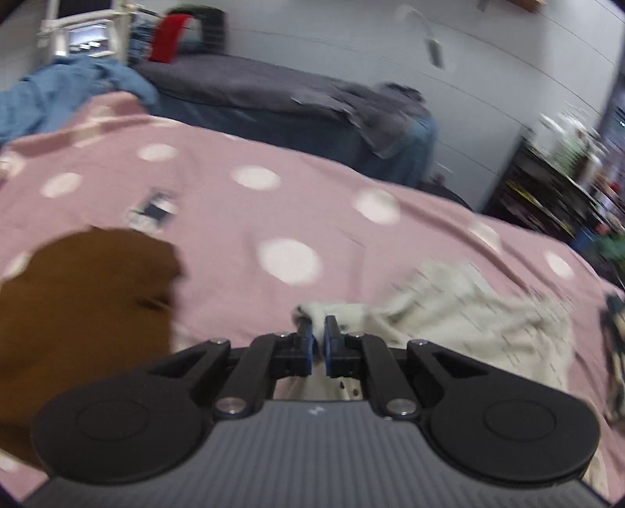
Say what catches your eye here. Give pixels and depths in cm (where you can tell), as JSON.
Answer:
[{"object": "cream garment", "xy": [469, 313]}, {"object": "brown garment", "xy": [78, 297], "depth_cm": 17.9}, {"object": "blue cloth", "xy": [66, 94]}]

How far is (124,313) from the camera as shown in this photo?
18.1 cm

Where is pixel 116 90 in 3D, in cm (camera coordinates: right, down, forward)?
(-47.7, -39.4, 49.9)

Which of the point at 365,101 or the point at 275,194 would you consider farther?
the point at 365,101

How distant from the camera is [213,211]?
0.35 metres

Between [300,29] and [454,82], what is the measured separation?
2.835 ft

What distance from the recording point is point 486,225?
0.45 m

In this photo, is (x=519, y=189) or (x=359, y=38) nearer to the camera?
(x=519, y=189)

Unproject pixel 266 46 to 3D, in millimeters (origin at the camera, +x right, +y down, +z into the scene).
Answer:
(-287, -1222, 1389)

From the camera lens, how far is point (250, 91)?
86.5 cm

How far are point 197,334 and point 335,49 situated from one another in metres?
1.52

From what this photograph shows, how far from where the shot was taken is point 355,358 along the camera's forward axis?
93 mm

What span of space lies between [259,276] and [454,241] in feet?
0.94

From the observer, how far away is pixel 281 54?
1.38 meters

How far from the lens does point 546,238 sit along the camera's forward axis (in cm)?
46.6

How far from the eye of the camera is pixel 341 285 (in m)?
0.31

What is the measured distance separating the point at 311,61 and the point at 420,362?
5.385 feet

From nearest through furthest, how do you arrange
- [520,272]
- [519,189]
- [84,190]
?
1. [84,190]
2. [520,272]
3. [519,189]
